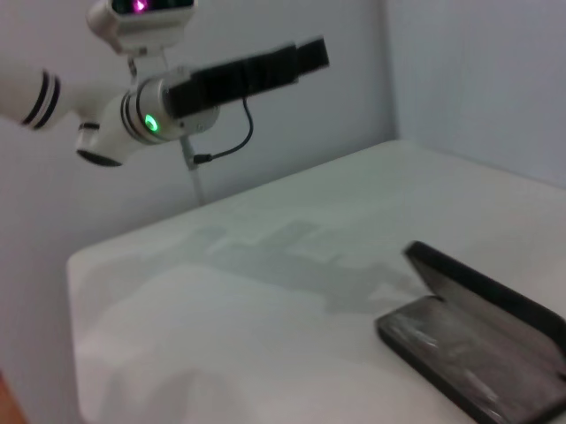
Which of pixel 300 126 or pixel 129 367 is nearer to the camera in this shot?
pixel 129 367

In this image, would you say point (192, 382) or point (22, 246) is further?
point (22, 246)

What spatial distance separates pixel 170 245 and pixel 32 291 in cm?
29.7

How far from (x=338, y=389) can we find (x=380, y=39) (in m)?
0.685

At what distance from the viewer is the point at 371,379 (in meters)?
0.431

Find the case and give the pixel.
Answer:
[482, 292]

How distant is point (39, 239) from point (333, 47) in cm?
56.8

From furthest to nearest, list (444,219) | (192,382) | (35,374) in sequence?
(35,374), (444,219), (192,382)

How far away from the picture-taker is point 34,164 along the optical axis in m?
0.804

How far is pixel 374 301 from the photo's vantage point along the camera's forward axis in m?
0.521

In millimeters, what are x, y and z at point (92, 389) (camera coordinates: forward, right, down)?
(494, -180, 162)

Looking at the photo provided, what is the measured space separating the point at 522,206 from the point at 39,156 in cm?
67.6

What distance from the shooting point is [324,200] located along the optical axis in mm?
765

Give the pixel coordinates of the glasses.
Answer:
(460, 354)

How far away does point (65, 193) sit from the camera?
830 millimetres

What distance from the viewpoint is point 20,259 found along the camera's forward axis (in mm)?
838

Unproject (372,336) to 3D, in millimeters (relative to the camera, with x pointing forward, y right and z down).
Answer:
(475, 74, 110)

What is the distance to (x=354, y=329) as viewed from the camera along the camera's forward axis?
489mm

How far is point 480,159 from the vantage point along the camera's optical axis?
80.3 cm
